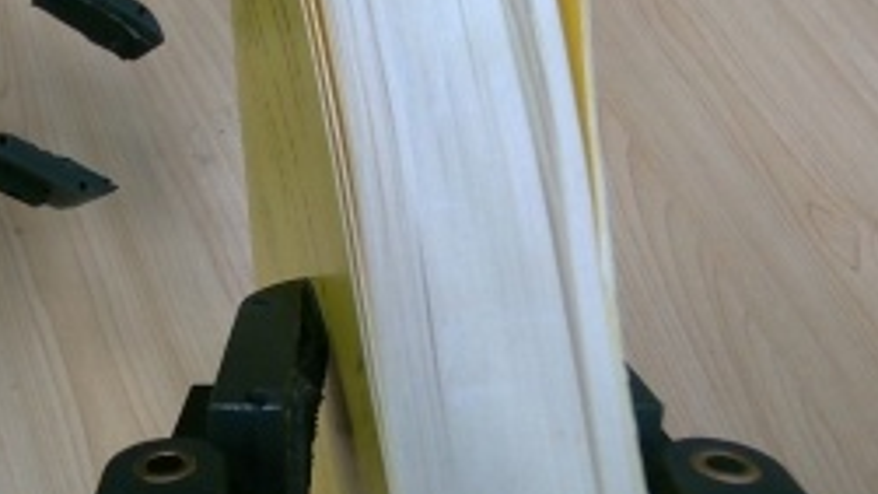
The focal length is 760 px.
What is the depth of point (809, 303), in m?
0.288
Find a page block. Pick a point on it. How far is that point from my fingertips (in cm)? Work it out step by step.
Where the fingertips would meet: pixel (397, 338), depth ≈ 11.2 cm
Page block: pixel (480, 275), depth ≈ 6.8 cm
Ahead = object depth − fingertip depth = 6.8 − 11.2 = -4.4 cm
Right of the fingertips ≈ 0.4 cm
Down from the fingertips ≈ -0.8 cm
Straight-line distance = √(ahead² + right² + down²) = √((-4.4)² + 0.4² + (-0.8)²) = 4.5 cm
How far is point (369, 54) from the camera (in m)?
0.072
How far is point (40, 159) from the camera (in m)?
0.229
